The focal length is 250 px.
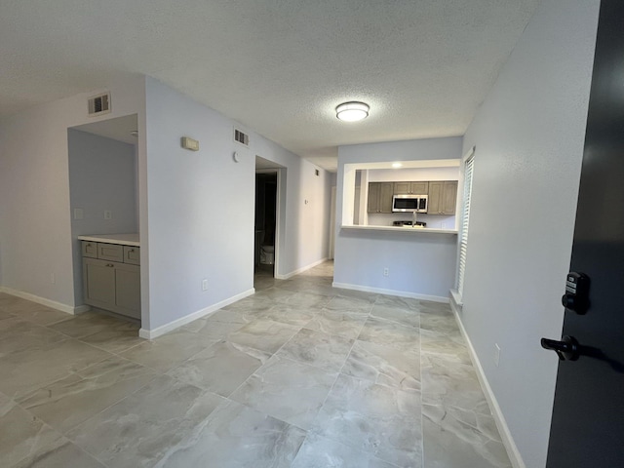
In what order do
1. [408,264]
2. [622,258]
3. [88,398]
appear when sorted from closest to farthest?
[622,258], [88,398], [408,264]

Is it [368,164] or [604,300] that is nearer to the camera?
[604,300]

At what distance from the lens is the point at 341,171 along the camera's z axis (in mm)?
4453

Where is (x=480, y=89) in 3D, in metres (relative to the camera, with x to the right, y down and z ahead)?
(1.56, -1.34, 2.31)

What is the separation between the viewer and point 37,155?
10.2 ft

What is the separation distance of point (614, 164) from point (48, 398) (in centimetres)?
302

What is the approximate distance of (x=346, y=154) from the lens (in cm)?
438

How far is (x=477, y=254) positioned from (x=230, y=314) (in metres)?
2.82

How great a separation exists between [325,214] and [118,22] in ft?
18.5

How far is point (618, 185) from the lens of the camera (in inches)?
25.2

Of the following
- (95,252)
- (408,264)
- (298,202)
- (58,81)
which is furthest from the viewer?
(298,202)

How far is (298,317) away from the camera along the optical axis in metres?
3.14

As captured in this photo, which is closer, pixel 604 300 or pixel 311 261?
pixel 604 300

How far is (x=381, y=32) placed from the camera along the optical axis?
1.66m

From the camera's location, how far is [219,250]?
3297 millimetres

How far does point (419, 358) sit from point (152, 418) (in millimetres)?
2096

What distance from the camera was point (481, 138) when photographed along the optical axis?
248cm

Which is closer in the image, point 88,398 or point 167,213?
point 88,398

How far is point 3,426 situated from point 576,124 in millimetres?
3206

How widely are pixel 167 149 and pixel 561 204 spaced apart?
2972 mm

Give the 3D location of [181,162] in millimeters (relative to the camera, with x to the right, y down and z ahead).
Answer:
(-1389, -765, 2662)

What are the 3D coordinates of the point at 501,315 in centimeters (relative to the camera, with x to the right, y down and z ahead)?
(124, 53, 163)

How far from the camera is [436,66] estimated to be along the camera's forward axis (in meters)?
2.02
